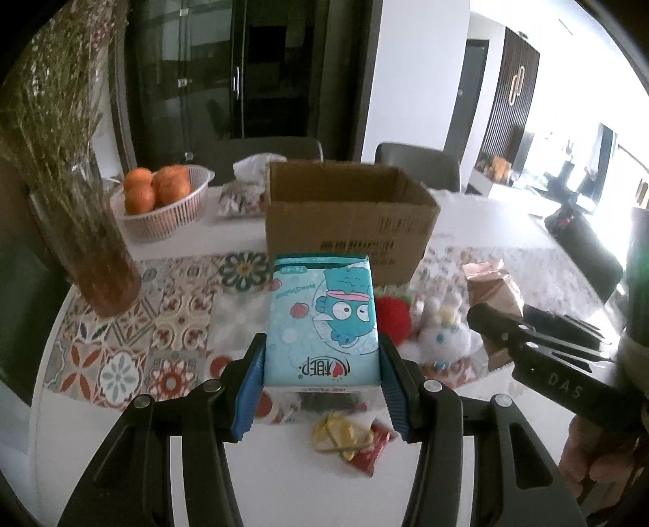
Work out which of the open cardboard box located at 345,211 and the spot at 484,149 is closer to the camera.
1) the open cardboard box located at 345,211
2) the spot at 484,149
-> 1) the open cardboard box located at 345,211
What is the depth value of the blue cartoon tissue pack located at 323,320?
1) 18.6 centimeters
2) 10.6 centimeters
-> 2) 10.6 centimeters
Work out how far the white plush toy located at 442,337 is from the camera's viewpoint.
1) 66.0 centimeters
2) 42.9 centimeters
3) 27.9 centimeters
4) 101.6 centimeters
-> 3) 27.9 centimeters
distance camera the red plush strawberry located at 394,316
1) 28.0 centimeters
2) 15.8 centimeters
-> 1) 28.0 centimeters
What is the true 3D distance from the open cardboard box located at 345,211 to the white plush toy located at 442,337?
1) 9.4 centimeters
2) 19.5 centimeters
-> 2) 19.5 centimeters
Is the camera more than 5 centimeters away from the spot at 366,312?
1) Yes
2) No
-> 1) Yes
